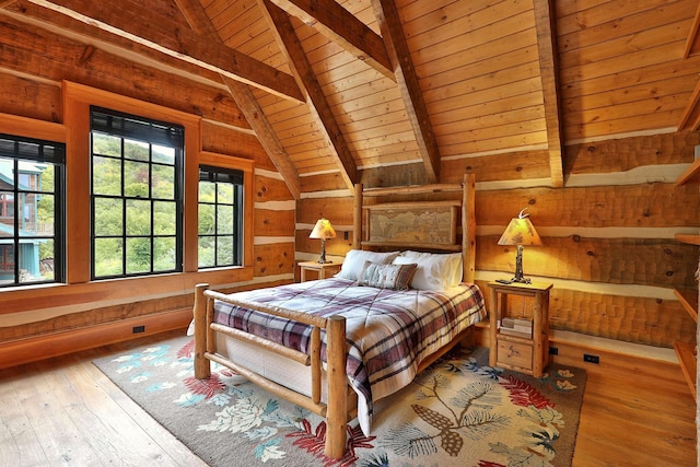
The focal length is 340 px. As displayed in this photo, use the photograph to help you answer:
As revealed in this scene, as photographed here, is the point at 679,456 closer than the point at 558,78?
Yes

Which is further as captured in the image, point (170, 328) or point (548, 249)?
point (170, 328)

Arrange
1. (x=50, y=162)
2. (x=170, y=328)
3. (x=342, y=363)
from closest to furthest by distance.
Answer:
(x=342, y=363) < (x=50, y=162) < (x=170, y=328)

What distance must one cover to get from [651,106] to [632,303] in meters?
1.61

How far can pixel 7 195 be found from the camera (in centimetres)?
299

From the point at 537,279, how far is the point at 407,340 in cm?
182

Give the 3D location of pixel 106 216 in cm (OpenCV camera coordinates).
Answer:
(-252, -18, 354)

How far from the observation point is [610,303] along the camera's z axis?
3014 millimetres

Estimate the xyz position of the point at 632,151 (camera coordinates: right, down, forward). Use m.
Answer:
(2.38, -0.69, 2.89)

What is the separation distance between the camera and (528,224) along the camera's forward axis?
10.2 ft

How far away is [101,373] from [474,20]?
4.15 metres

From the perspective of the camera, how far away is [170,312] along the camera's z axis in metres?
3.97

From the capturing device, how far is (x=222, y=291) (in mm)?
4543

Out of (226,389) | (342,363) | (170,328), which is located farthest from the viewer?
(170,328)

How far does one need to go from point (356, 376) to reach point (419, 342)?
0.75 m

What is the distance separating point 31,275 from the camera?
3145 mm

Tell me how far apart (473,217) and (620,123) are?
1.44m

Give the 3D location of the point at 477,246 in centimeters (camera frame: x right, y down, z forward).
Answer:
(140, 14, 376)

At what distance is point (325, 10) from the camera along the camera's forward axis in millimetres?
2498

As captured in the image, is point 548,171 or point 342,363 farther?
point 548,171

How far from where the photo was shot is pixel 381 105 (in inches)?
147

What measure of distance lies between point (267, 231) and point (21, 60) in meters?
3.02

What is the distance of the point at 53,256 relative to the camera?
3.23 metres
